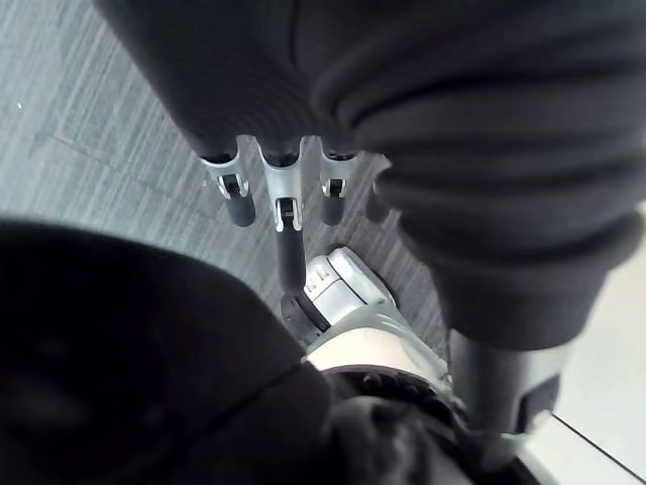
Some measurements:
Query: I'm wondering how far the surface at (x=440, y=79) is from the surface at (x=196, y=340). Roughly is fine. Write numbers in words.
Result: Three inches
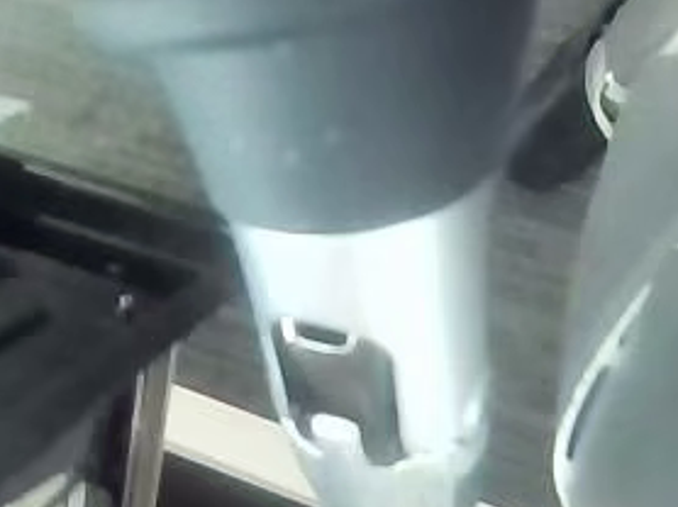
Query: I'm wondering how far the surface at (x=379, y=37) is from the surface at (x=649, y=208). Roughly is fine. Write numbers in words.
Result: Four inches
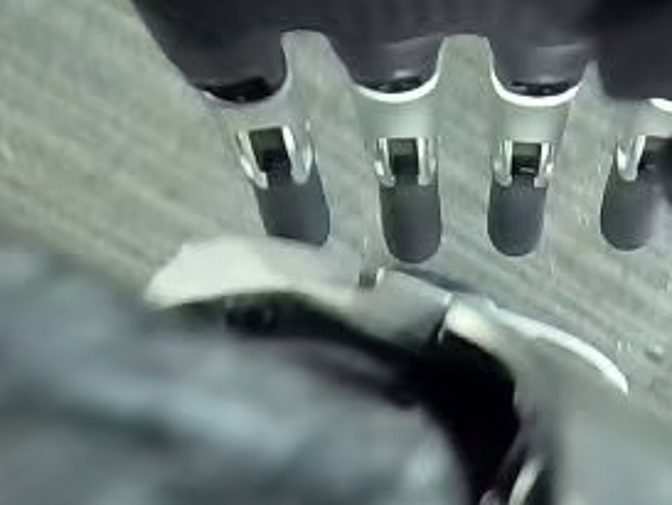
Query: I'm wondering how far the surface at (x=200, y=3) is from the surface at (x=45, y=264). Roughly is fine. Write numbers in words.
Result: Two inches
